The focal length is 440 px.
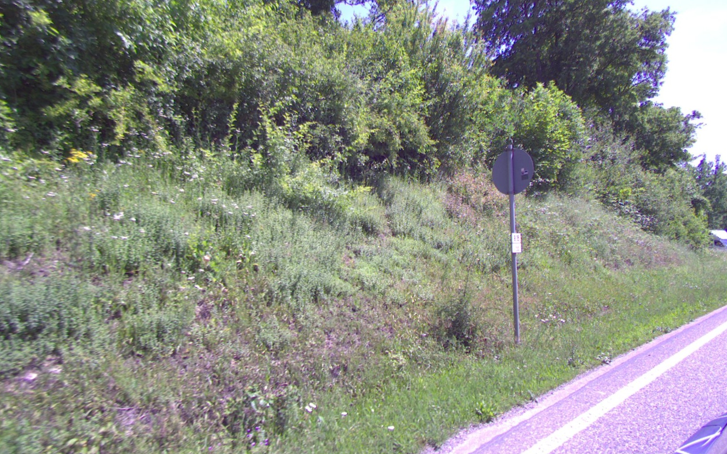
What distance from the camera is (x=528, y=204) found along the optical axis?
466 inches

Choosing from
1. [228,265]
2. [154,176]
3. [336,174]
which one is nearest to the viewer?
[228,265]

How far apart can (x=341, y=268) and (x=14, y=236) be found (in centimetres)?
345

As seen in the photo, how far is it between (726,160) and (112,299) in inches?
3804

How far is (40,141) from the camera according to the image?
5206mm

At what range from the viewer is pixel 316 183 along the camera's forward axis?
657cm

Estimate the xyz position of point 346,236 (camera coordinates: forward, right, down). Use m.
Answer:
(6.44, -0.25, 0.13)

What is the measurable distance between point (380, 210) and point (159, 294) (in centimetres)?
416

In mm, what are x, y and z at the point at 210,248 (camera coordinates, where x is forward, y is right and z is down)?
(4747, -1687, 224)

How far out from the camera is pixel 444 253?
7584 millimetres

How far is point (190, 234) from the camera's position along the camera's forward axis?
454cm

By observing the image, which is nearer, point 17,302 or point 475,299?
point 17,302

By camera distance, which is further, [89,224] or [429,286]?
[429,286]

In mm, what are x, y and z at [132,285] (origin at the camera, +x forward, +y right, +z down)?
(3995, -2154, 525)

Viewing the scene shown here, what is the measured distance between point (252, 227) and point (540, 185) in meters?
11.2

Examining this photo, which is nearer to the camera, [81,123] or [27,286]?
[27,286]

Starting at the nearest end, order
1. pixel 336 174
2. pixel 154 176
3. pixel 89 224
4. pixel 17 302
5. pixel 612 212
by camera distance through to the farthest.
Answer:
pixel 17 302, pixel 89 224, pixel 154 176, pixel 336 174, pixel 612 212

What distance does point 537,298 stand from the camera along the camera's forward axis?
7.54m

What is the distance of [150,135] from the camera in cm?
558

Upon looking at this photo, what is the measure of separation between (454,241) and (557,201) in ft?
21.9

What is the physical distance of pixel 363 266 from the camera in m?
6.03

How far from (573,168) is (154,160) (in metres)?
15.6

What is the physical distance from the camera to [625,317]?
26.3ft
